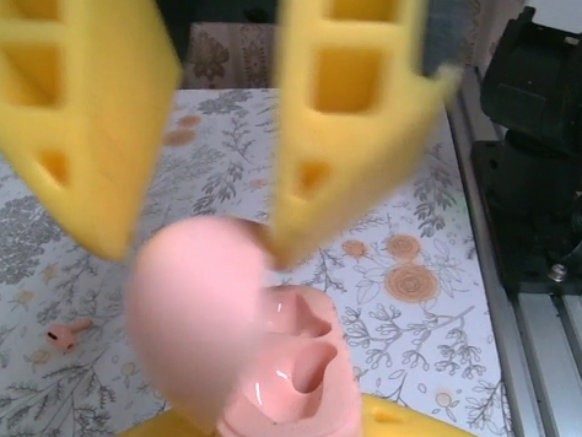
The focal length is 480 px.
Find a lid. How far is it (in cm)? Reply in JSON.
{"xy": [195, 316], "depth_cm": 5.7}
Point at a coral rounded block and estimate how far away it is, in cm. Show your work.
Position in the image: (291, 430)
Endpoints: (226, 411), (360, 411)
Size in the image = 360 - 226 = 134 px
True size: about 1.7 cm
Depth = focal length * true size / size in the image = 480 * 1.7 / 134 = 6.1 cm
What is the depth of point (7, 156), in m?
0.075
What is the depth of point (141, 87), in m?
0.096
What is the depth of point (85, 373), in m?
0.319
